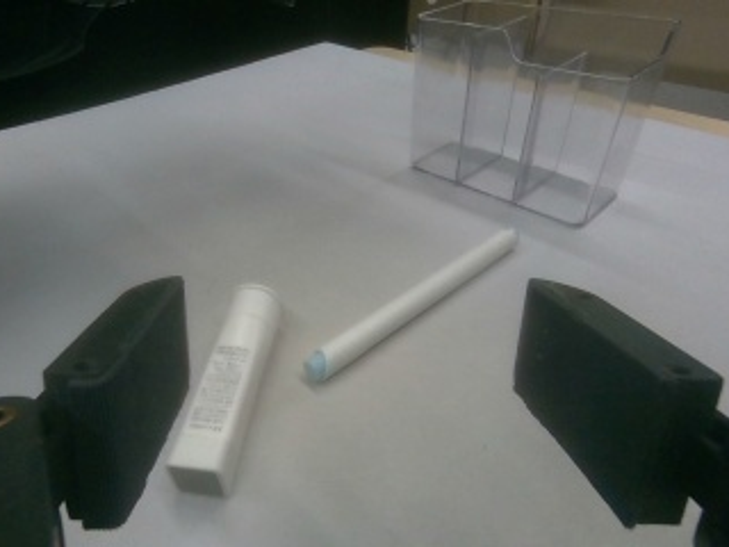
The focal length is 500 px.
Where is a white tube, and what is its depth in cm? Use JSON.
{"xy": [206, 454], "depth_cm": 16.5}
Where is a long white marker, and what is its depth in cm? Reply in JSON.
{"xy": [342, 349], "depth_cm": 21.2}
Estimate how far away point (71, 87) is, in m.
1.178
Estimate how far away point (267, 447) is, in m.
0.189
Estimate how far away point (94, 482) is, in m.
0.068
